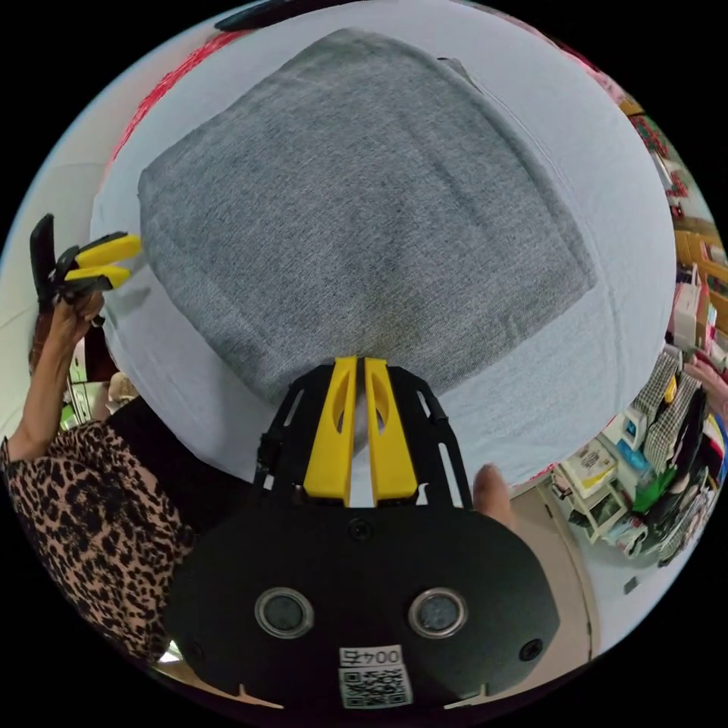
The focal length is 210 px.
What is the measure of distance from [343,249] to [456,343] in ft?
0.356

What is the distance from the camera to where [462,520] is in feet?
0.145

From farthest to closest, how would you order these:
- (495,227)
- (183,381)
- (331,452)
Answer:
1. (183,381)
2. (495,227)
3. (331,452)

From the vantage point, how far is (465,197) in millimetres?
105

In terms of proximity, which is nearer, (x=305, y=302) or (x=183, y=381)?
(x=305, y=302)

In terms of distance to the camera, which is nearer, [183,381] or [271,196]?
[271,196]

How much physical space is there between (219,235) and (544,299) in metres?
0.277

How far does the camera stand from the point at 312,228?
0.132 metres

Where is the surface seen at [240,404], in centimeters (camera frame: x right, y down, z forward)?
(-16.8, 4.9, 26.0)

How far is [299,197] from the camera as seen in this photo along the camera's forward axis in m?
0.120

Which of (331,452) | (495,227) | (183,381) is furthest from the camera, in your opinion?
(183,381)

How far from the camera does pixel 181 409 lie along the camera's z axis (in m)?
0.291

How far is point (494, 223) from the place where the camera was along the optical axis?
0.108 m

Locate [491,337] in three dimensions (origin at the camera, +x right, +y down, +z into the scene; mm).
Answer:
(99, -24, 142)

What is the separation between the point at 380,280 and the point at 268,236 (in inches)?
3.80

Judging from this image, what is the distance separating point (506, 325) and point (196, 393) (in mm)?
399

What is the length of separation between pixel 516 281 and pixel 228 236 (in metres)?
0.237

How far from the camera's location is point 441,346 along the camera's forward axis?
0.501ft

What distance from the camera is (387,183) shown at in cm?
11.0

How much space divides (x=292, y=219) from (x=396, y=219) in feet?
0.252

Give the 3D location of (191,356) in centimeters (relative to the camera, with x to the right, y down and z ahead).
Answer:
(-24.4, -1.7, 24.2)

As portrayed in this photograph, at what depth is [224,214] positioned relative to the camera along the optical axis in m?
0.128

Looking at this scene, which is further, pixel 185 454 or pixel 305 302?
pixel 185 454
